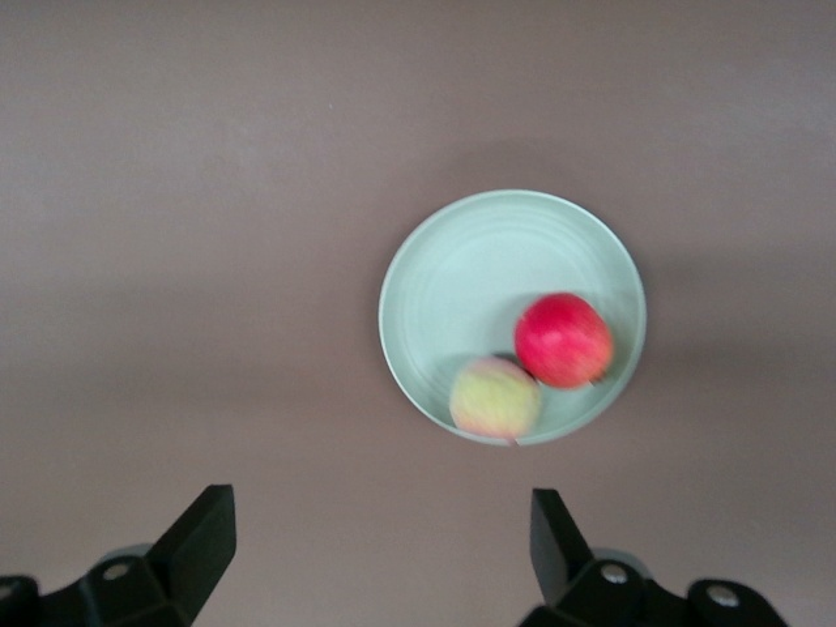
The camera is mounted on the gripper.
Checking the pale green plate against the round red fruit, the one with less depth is the round red fruit.
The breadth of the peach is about 7.5 centimetres.
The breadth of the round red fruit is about 8.1 centimetres.
